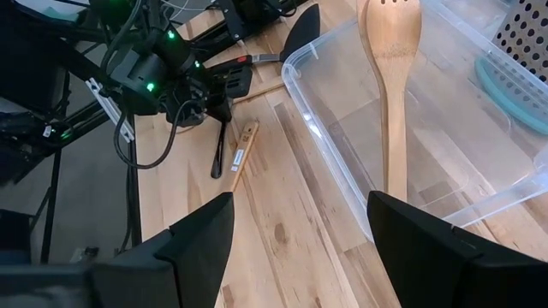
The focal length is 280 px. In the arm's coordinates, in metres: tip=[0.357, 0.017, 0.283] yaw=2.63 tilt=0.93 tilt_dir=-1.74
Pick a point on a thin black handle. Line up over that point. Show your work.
Thin black handle: pixel (218, 150)
Going straight down, the gripper lands at: (383, 272)
Gap right in the image ≈ -0.256 m
Gap up in the image ≈ 0.217 m
Image right, in the arm's axes = (cos(yaw), sin(yaw)) = (cos(2.63), sin(2.63)) = (-0.872, 0.490)
Image up, in the arm's axes = (-sin(yaw), cos(yaw)) = (-0.490, -0.872)
Move = gap right · image right + gap up · image up = -0.256 · (-0.872, 0.490) + 0.217 · (-0.490, -0.872) = (0.117, -0.315) m
Goal = tip + move = (0.357, 0.017) + (0.117, -0.315) = (0.474, -0.298) m
Length of the move = √(0.117² + (-0.315)²) = 0.336 m
Lined up before moving (within 0.02 m)? 0.336 ≥ 0.02, so no
